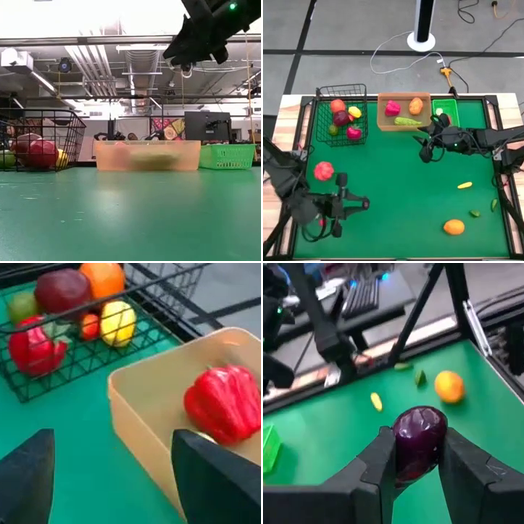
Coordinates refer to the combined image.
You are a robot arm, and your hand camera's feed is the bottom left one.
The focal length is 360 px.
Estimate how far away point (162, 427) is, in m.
0.386
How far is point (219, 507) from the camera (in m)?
0.082
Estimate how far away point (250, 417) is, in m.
0.342
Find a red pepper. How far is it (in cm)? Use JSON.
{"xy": [226, 403], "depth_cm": 34.2}
